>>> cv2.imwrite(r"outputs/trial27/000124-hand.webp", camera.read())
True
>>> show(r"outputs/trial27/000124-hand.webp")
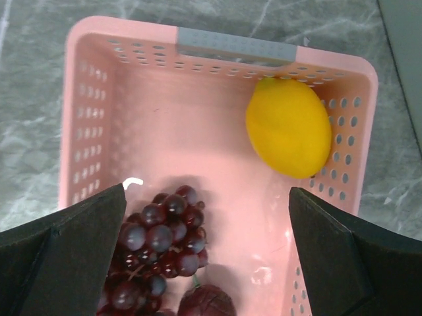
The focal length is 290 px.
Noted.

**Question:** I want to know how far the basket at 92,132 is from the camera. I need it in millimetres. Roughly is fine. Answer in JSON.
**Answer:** {"answer_mm": 215}

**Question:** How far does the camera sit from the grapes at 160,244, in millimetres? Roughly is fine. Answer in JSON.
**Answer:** {"answer_mm": 216}

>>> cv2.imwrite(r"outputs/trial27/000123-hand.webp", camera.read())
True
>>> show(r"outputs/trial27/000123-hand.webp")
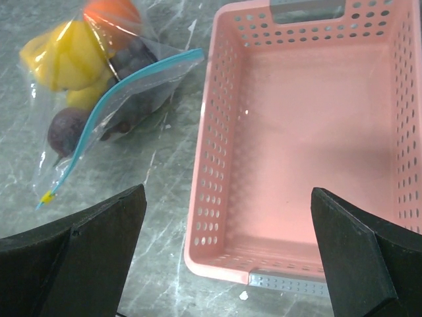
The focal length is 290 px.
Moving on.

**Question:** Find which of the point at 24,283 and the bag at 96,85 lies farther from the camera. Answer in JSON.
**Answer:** {"answer": "bag at 96,85"}

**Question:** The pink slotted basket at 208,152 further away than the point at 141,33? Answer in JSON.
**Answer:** {"answer": false}

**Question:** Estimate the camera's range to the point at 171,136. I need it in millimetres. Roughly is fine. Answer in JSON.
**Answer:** {"answer_mm": 414}

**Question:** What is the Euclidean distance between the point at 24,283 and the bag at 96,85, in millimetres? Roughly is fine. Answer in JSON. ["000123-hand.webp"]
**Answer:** {"answer_mm": 353}

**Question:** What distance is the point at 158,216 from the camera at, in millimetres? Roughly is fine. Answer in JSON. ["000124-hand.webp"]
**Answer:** {"answer_mm": 227}

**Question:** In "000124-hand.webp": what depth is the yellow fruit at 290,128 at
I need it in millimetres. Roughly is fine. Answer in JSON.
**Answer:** {"answer_mm": 217}

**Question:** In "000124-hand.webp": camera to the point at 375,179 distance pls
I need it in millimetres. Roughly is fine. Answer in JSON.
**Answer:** {"answer_mm": 306}

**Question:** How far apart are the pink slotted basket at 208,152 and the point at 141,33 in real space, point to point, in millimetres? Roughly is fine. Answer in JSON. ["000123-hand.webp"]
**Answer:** {"answer_mm": 209}

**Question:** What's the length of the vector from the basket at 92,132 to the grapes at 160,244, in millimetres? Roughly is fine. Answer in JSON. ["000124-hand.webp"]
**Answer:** {"answer_mm": 99}

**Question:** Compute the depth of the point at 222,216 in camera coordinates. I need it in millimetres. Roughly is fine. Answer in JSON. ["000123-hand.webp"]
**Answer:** {"answer_mm": 345}

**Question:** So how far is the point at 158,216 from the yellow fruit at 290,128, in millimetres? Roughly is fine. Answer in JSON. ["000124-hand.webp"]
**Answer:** {"answer_mm": 123}

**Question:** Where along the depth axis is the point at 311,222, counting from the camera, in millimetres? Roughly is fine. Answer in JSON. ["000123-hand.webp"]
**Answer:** {"answer_mm": 317}

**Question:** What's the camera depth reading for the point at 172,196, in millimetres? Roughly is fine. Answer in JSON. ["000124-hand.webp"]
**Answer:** {"answer_mm": 243}

